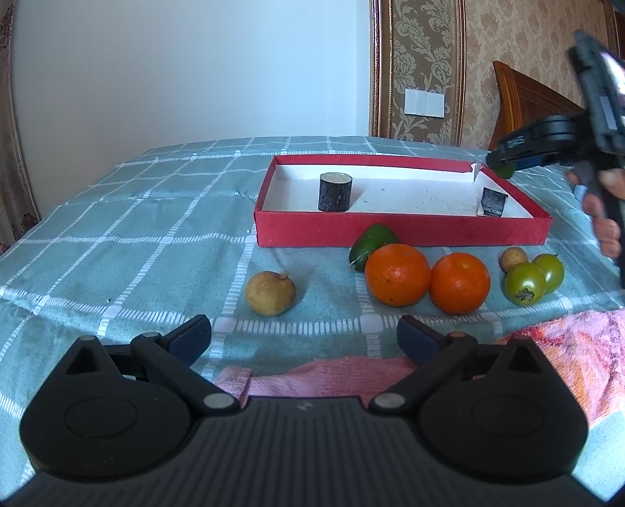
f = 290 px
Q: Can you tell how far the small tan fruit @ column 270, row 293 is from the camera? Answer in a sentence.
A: The camera sees the small tan fruit @ column 270, row 293 at a depth of 6.8 in.
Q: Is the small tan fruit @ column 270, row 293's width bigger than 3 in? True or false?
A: False
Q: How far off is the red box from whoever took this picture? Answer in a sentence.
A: The camera is separated from the red box by 14.7 in.
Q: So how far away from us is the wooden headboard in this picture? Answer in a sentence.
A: The wooden headboard lies at roughly 35.3 in from the camera.
